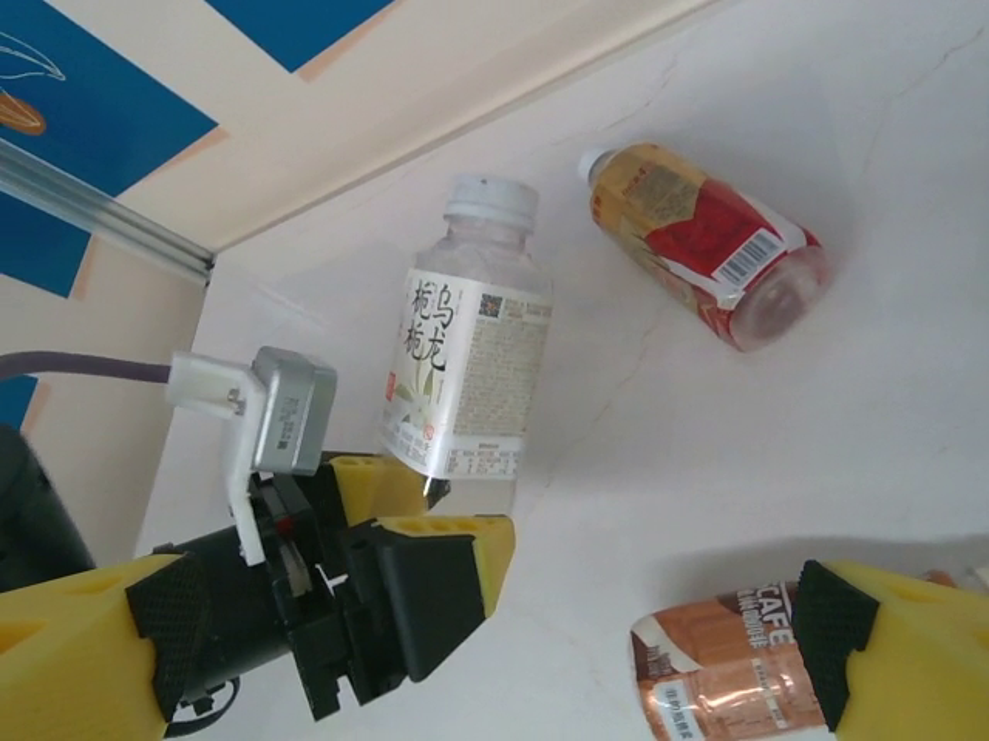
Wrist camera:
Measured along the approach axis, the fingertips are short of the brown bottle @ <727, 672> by 10.0 centimeters.
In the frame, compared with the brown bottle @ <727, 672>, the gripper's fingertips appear higher.
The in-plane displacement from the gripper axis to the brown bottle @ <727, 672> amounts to 9.6 centimeters to the right and 15.4 centimeters down.
